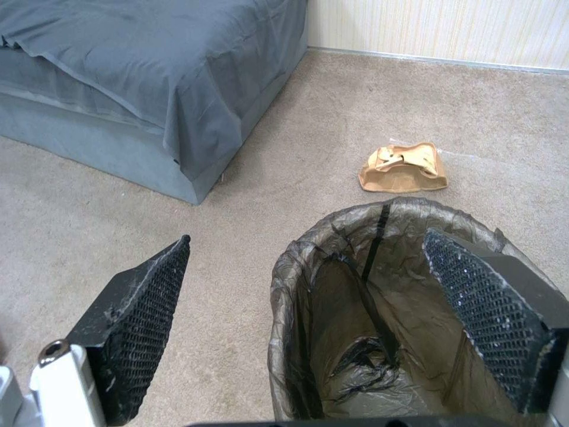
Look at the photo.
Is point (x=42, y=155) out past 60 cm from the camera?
Yes.

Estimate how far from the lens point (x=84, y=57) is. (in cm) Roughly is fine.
58 cm.

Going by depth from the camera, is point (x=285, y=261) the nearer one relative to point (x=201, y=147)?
Yes.

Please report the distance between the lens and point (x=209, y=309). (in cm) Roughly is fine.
Around 60 cm.

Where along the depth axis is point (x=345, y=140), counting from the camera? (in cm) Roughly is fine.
Depth: 87 cm.

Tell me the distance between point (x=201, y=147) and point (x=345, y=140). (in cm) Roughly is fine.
44 cm

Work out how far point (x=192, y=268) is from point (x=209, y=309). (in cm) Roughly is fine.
Estimated: 10 cm.

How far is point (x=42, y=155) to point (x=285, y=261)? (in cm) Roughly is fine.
The distance is about 108 cm.

